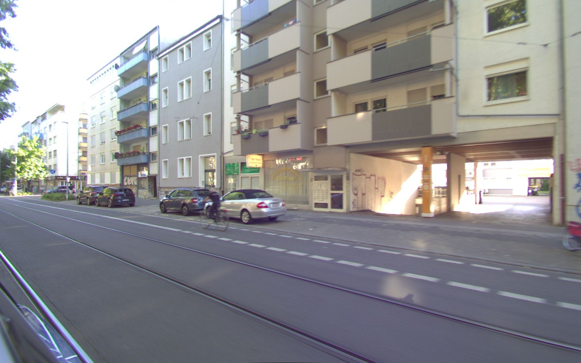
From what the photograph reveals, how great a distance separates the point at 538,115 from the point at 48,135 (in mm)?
80147

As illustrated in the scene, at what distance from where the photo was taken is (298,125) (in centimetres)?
1679

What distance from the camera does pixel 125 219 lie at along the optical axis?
45.7ft

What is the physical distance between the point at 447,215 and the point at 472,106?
477cm

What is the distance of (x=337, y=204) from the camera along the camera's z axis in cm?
1979

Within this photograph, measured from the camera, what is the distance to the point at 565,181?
10.6 m

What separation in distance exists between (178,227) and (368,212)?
9333 mm

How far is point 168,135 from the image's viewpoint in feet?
95.8

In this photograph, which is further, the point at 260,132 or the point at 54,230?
the point at 260,132

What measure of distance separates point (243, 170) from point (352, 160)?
29.3 feet

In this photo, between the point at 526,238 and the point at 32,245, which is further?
the point at 526,238

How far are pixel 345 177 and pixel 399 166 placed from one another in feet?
17.2

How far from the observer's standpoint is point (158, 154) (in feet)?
99.6

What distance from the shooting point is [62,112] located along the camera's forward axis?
2416 inches

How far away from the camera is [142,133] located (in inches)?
1267

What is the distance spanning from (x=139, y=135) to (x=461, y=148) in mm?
30441

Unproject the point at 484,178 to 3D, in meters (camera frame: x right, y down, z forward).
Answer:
(29.35, -0.27, 44.52)

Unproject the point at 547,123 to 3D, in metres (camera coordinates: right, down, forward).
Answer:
(9.51, -2.02, 10.97)

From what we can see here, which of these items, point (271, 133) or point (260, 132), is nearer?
point (271, 133)

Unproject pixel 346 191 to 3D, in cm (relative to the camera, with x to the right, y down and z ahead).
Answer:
(330, 58, 1647)

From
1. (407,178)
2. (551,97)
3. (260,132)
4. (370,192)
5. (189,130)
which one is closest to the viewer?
(551,97)

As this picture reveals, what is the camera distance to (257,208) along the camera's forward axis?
40.2 ft

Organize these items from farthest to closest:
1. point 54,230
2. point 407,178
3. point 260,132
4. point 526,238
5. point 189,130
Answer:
point 189,130, point 407,178, point 260,132, point 54,230, point 526,238
